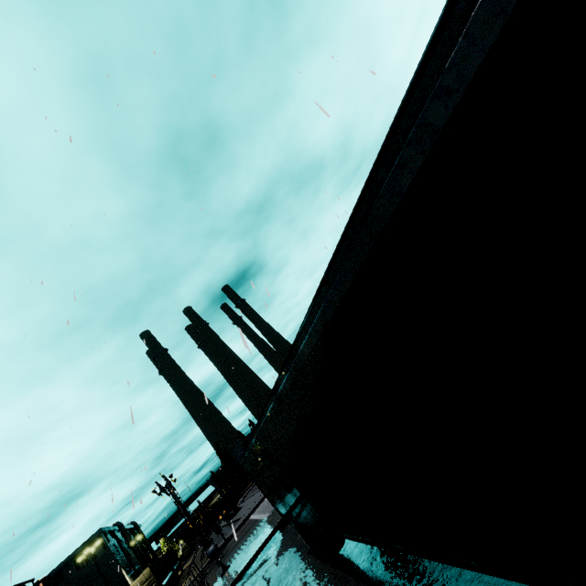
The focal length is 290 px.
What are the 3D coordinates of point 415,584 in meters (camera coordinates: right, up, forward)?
(2.23, -5.33, 5.36)

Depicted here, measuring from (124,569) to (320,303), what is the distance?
3172 inches

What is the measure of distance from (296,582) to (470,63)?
44.5ft

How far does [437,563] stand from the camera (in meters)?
5.30

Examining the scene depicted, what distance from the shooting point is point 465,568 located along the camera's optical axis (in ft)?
10.0

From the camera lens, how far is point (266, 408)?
17.8ft

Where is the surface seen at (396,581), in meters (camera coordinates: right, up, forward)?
(2.05, -5.74, 5.82)

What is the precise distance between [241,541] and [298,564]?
1805cm

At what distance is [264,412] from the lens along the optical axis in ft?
18.6

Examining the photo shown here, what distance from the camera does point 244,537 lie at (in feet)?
81.5

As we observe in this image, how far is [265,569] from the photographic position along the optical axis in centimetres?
1315

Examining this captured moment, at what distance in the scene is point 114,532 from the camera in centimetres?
6159

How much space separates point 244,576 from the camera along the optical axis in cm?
1516

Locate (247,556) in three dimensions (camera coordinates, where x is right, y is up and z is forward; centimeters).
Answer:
(-256, -1487, 1655)

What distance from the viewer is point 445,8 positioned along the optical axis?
41.9 inches

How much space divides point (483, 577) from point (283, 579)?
31.9ft

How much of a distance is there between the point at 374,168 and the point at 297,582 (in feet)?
42.7
